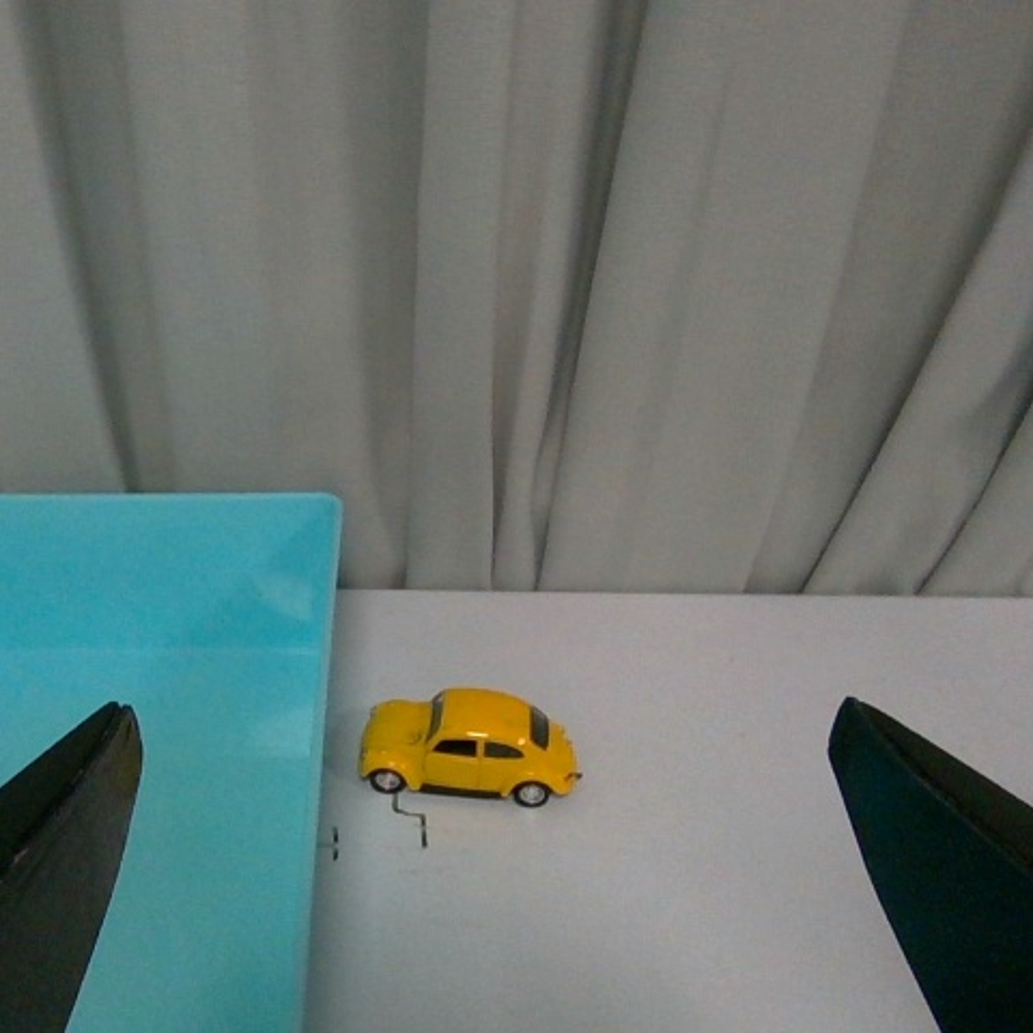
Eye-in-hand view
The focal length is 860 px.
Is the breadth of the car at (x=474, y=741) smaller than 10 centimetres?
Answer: yes
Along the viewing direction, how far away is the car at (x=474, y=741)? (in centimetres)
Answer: The depth is 39.3 centimetres.
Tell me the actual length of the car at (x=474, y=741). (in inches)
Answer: It measures roughly 4.0 inches.
